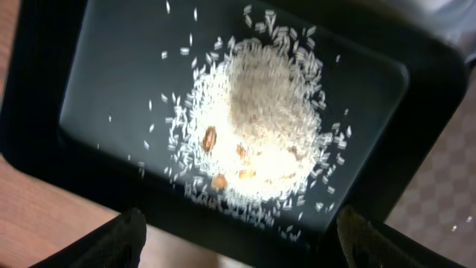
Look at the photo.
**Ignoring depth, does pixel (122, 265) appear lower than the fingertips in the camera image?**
Yes.

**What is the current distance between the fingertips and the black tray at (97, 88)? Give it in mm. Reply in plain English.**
170 mm away.

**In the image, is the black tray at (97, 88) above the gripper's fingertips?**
Yes.

